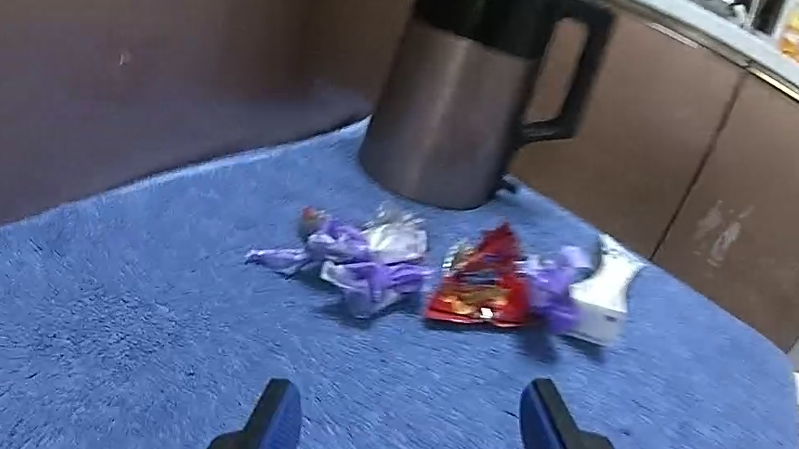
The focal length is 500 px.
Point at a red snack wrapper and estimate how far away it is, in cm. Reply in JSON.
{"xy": [483, 287], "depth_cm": 34.8}
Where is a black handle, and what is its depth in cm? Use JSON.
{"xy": [573, 6], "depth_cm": 40.8}
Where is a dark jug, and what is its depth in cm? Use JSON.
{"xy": [447, 127], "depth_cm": 44.8}
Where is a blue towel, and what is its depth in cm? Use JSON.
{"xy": [77, 350], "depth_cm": 23.0}
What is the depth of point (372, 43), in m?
0.555
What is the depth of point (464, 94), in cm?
43.2
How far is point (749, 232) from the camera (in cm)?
95.9
